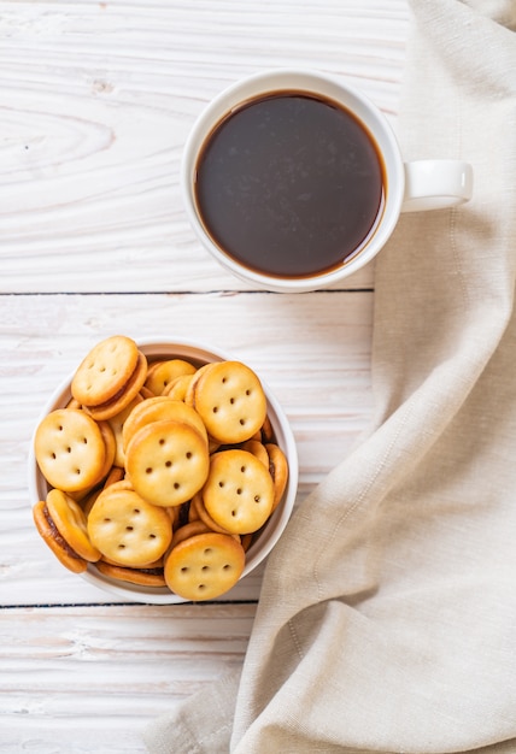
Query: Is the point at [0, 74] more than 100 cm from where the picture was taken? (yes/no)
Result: no
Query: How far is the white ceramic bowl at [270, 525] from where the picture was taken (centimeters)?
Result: Somewhere near 57 cm.
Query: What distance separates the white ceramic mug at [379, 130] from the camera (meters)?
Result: Approximately 0.57 m.
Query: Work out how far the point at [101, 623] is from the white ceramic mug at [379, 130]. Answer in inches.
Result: The distance is about 10 in.
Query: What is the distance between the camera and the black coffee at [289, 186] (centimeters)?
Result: Depth: 57 cm.
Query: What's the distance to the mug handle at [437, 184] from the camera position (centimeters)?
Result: Roughly 56 cm from the viewpoint.
